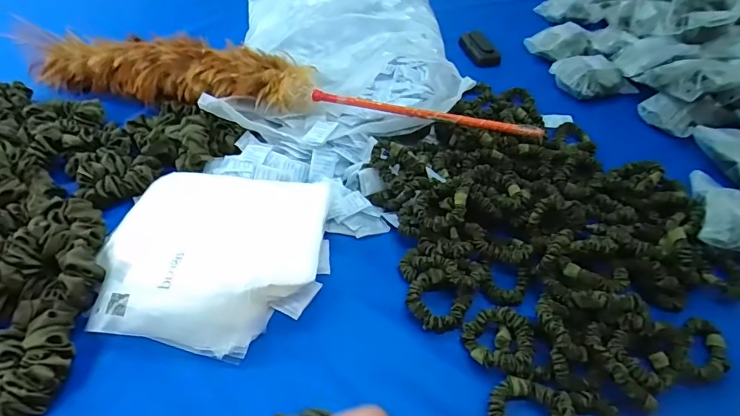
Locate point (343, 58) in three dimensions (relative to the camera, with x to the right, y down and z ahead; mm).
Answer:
(-46, -256, 762)

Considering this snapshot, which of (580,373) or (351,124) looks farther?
(351,124)

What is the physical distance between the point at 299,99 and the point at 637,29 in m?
0.69

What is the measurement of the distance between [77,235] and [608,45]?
881 millimetres

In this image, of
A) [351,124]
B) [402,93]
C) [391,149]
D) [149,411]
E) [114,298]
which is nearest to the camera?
[149,411]

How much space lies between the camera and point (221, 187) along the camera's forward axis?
52.6 centimetres

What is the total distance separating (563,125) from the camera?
681mm

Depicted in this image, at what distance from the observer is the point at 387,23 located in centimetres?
85.0

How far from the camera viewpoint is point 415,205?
51.3 centimetres

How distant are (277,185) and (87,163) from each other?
25.4 centimetres

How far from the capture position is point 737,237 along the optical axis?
491 millimetres

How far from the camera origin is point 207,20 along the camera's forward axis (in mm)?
1439

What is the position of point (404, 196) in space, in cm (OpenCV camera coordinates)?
(4.1, -1.4, 52.5)

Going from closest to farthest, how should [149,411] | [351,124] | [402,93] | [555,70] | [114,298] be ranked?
[149,411], [114,298], [351,124], [402,93], [555,70]

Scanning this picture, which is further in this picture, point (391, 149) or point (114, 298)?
point (391, 149)

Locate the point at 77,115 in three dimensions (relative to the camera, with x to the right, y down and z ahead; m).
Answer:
(-0.433, -0.137, 0.658)

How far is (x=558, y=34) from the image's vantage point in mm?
833

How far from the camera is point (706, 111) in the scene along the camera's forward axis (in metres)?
0.66

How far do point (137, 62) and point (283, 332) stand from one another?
490 millimetres

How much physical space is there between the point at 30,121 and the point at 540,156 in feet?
2.30

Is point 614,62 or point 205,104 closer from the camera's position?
point 205,104

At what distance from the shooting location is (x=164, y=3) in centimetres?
141.3

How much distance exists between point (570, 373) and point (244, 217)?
1.179ft
